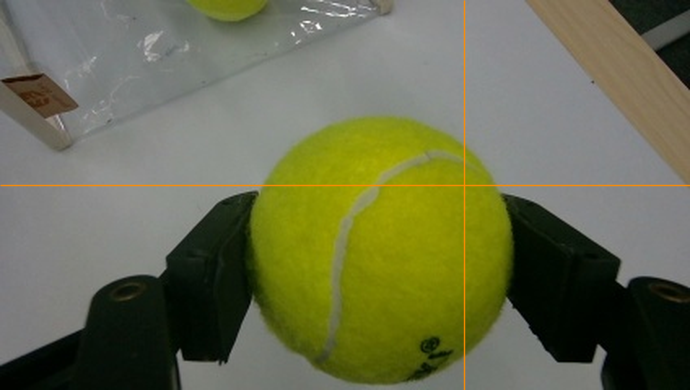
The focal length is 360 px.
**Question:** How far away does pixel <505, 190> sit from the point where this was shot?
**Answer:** Approx. 24.2 cm

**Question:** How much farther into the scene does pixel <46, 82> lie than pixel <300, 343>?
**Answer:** Approx. 11.1 cm

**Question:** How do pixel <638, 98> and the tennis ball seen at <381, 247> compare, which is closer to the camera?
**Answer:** The tennis ball seen at <381, 247>

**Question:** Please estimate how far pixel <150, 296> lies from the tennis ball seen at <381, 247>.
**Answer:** Approx. 4.1 cm

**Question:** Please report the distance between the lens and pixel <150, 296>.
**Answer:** Approx. 6.1 cm

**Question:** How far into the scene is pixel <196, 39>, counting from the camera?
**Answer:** Approx. 24.8 cm

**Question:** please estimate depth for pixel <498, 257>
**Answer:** Approx. 6.5 cm

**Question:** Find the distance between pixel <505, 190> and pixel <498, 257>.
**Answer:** Approx. 19.6 cm

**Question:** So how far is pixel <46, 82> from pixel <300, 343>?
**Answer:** Approx. 19.7 cm

